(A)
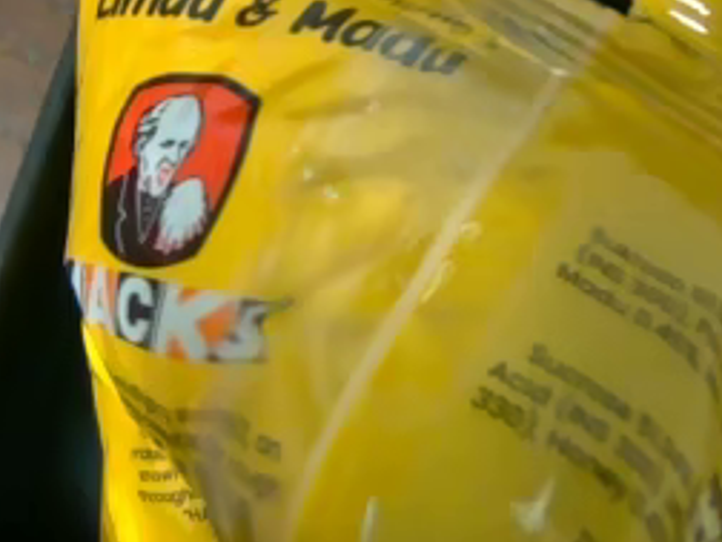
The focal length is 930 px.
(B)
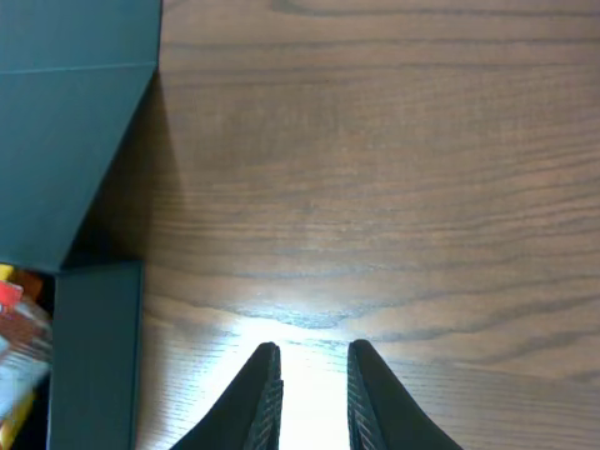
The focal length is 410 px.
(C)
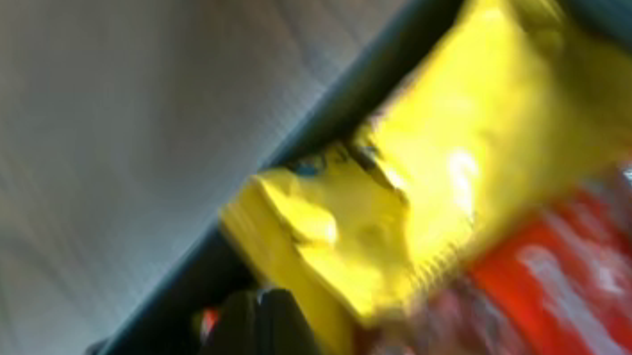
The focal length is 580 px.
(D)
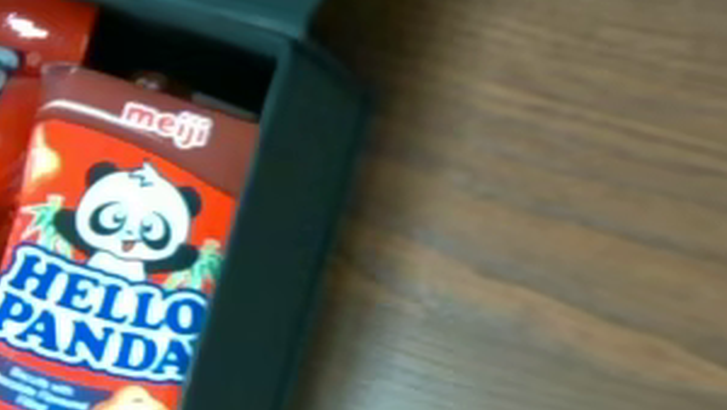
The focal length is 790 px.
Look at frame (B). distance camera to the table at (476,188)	25.5 cm
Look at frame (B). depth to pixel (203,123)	32.6 cm
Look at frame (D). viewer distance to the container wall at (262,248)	24.1 cm
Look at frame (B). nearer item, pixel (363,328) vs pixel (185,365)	pixel (363,328)
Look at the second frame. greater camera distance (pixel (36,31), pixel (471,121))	pixel (36,31)
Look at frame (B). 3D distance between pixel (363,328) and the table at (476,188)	12.0 cm
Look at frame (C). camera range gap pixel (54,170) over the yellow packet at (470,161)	17.4 cm
